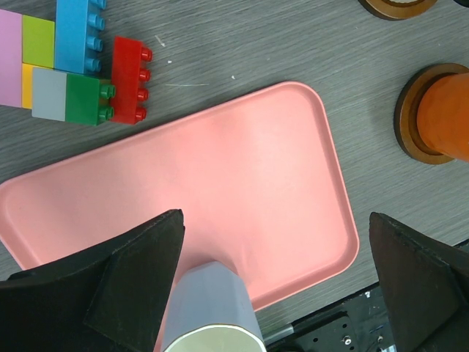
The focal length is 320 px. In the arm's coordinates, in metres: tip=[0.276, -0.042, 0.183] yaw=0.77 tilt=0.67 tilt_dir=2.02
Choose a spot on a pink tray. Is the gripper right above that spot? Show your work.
Pink tray: at (236, 164)
Going straight down, the gripper lands at: (235, 155)
Gap right in the image ≈ -0.001 m
Gap up in the image ≈ -0.009 m
Image right, in the arm's axes = (cos(yaw), sin(yaw)) = (cos(0.77), sin(0.77)) = (0.718, 0.696)
Image up, in the arm's axes = (-sin(yaw), cos(yaw)) = (-0.696, 0.718)
Move = gap right × image right + gap up × image up = -0.001 × (0.718, 0.696) + (-0.009) × (-0.696, 0.718) = (0.006, -0.007) m
Target = tip + move = (0.276, -0.042) + (0.006, -0.007) = (0.282, -0.049) m
Length of the move = √(0.006² + (-0.007)²) = 0.009 m
Lined up (within 0.02 m)? 0.009 < 0.02, so yes
